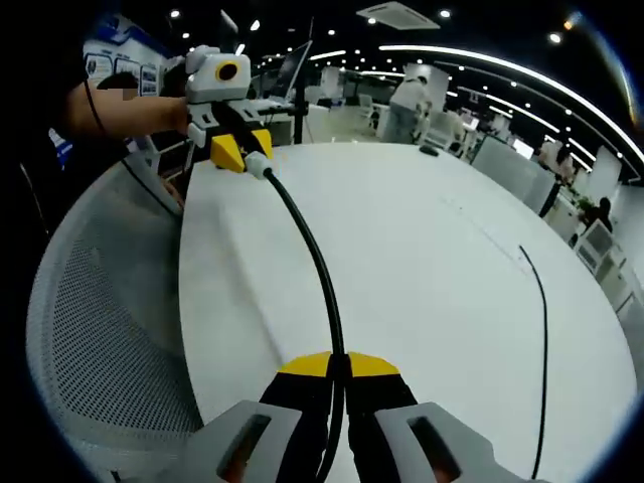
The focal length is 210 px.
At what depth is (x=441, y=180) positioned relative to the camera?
0.611 metres

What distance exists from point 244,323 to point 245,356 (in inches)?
1.53

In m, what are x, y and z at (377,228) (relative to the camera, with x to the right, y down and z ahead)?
(0.083, -0.037, 0.360)

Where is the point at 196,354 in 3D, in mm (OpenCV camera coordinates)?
(-137, 107, 170)

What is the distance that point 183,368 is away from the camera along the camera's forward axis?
6.16 inches

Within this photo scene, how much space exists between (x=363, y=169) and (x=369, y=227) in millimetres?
283

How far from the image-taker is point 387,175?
0.559 metres

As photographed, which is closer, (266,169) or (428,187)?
(266,169)

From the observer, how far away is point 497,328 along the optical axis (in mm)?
222

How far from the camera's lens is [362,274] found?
0.279 meters

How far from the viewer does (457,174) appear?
714mm

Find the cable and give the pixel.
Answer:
(318, 261)

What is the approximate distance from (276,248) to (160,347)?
20.6 centimetres

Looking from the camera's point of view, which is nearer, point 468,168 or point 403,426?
point 403,426

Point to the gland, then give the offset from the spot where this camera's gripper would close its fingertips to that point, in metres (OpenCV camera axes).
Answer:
(259, 166), offset (-0.064, -0.133, 0.039)

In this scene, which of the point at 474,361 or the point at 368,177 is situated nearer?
the point at 474,361

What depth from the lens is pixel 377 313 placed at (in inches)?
9.31

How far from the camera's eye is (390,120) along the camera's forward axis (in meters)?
3.316

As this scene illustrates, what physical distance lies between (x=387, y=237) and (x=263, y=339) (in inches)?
9.73
